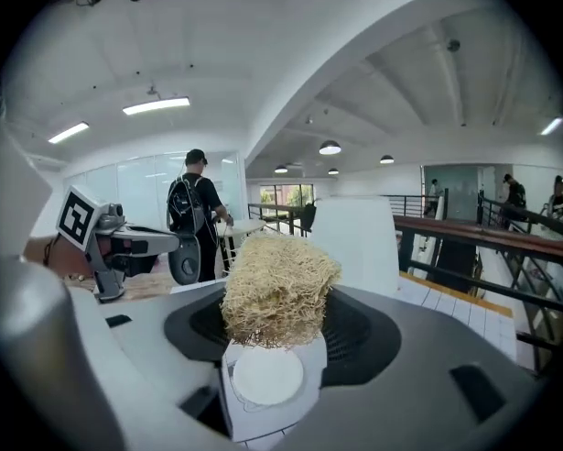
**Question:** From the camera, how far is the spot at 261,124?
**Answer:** 192 centimeters

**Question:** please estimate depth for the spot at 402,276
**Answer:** 49 centimeters

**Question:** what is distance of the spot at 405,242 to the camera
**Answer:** 57 centimeters

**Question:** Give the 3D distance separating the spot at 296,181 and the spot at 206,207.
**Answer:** 547 centimeters

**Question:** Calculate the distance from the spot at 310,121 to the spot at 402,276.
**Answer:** 345 centimeters

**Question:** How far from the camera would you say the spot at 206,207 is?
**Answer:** 118 centimeters

